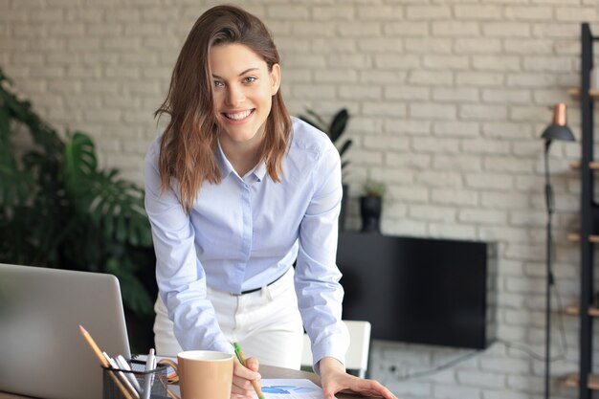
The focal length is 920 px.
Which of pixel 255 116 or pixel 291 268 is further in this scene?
pixel 291 268

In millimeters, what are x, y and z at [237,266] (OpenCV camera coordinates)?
(-148, 161, 2199)

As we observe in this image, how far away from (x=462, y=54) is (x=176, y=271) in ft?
9.00

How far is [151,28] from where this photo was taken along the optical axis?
16.2 ft

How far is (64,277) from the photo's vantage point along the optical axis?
5.26 ft

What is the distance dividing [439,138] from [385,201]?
407 millimetres

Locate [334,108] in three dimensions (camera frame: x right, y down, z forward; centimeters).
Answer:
(18, -46, 460)

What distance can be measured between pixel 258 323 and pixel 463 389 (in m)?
2.42

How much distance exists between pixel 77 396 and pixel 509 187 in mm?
3054

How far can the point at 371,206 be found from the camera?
4379 millimetres

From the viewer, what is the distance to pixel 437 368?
4.47 m

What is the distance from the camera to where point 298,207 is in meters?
2.10

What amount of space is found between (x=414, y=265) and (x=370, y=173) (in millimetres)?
538

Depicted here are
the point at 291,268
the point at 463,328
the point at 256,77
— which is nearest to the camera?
the point at 256,77

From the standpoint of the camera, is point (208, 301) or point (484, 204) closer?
point (208, 301)

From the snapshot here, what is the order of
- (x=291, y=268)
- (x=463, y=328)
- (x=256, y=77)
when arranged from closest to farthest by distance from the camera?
(x=256, y=77) < (x=291, y=268) < (x=463, y=328)

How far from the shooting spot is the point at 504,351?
14.3 feet

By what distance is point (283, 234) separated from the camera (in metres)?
2.16

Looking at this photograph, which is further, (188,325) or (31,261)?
(31,261)

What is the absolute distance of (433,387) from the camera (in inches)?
176

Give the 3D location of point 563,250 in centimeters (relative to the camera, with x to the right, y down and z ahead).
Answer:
(123, 24, 426)

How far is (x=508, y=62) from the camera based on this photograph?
4.31 metres

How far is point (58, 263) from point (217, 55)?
317 centimetres
